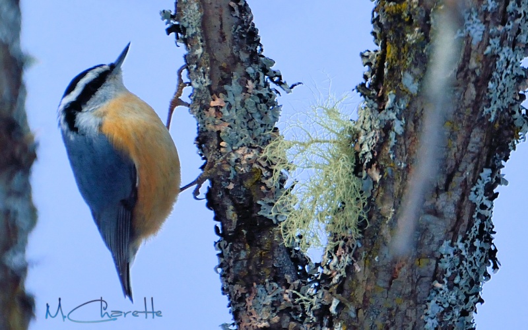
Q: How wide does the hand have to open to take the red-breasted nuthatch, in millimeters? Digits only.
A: 43
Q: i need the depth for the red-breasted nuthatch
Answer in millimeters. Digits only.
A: 337
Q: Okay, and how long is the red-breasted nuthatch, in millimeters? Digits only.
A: 99
